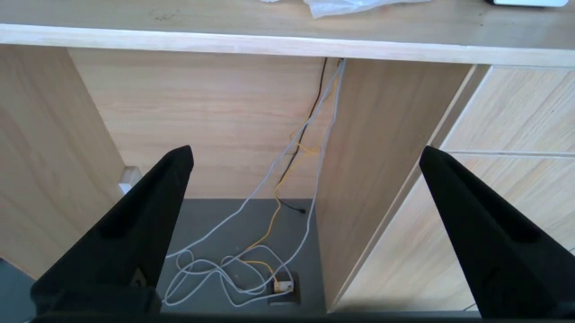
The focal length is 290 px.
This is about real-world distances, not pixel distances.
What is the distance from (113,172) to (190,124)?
1.035 ft

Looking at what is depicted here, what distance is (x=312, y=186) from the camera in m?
1.196

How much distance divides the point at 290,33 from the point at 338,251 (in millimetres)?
708

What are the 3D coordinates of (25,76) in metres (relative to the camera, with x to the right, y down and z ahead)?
(-0.573, -0.200, 0.655)

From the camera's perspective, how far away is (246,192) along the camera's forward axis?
122.5cm

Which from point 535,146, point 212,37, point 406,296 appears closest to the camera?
point 212,37

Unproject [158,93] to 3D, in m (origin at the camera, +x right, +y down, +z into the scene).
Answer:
(-0.378, -0.216, 0.871)

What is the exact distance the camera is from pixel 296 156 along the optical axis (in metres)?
1.072

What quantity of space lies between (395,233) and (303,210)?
698 mm

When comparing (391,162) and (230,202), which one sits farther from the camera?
(230,202)

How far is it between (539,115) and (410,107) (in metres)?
0.154

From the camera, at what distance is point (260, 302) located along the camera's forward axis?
102.4cm

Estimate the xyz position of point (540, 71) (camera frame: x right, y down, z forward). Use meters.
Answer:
(0.250, -0.097, 0.302)

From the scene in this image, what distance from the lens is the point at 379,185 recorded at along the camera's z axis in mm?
571

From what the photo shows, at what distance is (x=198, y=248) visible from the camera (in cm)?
111.9

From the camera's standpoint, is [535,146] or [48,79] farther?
[48,79]

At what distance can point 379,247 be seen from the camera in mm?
590

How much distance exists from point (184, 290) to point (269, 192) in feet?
1.524

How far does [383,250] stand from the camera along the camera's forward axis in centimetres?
60.4

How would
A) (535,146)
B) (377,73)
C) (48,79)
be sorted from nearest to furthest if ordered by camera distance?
1. (535,146)
2. (377,73)
3. (48,79)

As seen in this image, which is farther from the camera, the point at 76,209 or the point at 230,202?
the point at 230,202

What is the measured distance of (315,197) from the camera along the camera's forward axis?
1.225m

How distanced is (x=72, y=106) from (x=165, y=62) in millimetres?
273
